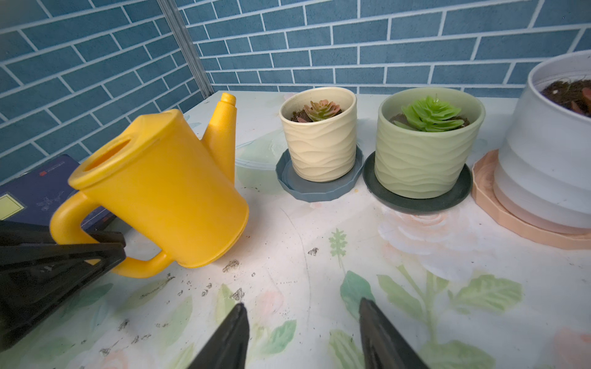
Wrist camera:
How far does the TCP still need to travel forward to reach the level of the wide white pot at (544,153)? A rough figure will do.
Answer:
Roughly 11 cm.
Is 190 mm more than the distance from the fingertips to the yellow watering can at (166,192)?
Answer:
Yep.
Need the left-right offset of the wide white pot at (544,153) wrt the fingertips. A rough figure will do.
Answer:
20 cm to the right.
